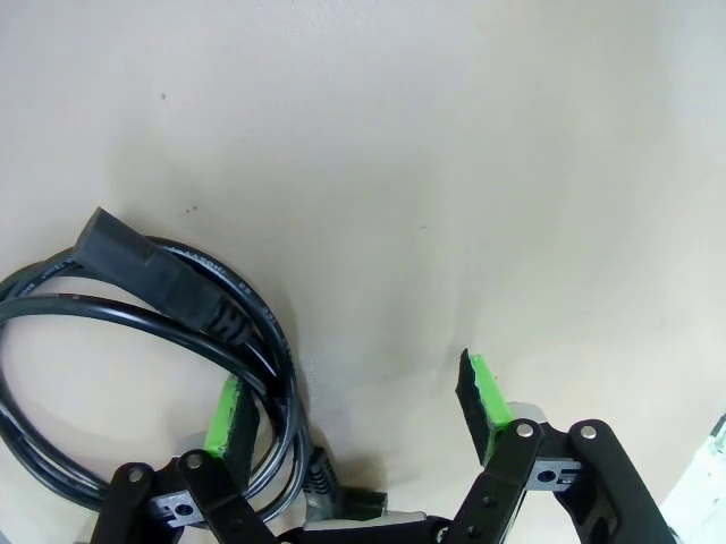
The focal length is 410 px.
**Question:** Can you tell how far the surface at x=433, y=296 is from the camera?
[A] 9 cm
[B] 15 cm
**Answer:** B

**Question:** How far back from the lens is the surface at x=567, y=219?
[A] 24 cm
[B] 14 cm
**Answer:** B

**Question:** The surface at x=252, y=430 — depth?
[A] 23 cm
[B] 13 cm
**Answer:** B

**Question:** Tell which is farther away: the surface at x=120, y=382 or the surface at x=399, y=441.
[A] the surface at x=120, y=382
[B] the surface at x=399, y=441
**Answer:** B

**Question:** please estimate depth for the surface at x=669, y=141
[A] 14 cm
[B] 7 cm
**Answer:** A

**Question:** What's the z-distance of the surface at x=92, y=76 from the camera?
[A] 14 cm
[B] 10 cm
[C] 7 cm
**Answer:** B

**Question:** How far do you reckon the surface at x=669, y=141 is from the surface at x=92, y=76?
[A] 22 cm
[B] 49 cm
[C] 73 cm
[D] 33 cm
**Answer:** A

